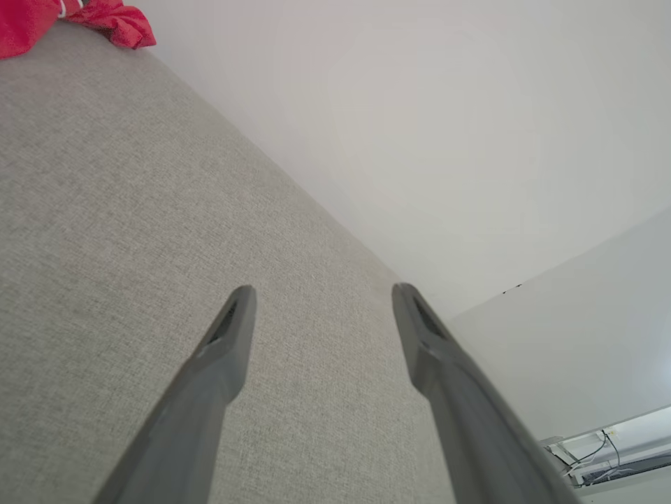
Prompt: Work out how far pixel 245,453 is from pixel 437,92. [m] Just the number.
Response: 0.542

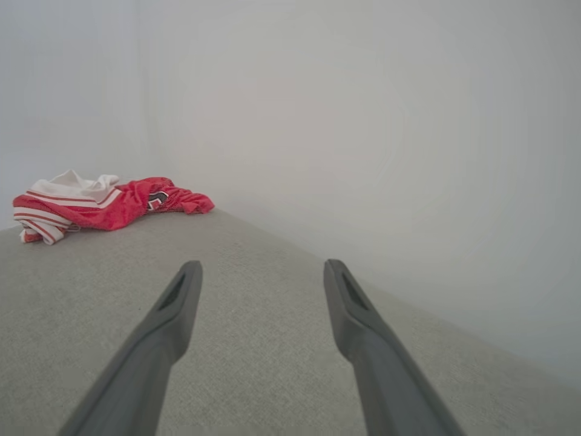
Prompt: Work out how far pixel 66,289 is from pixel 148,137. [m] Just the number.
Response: 0.769

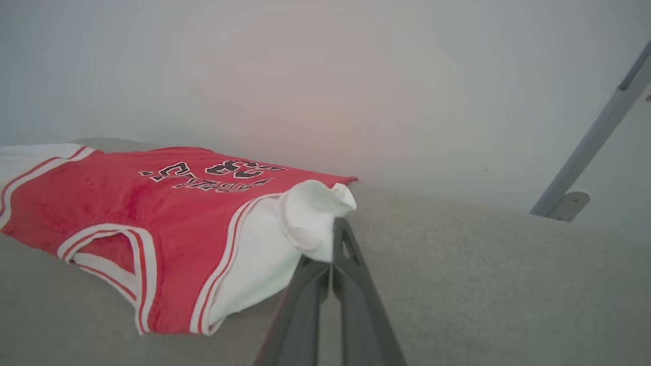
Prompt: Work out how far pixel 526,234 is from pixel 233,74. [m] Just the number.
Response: 0.505

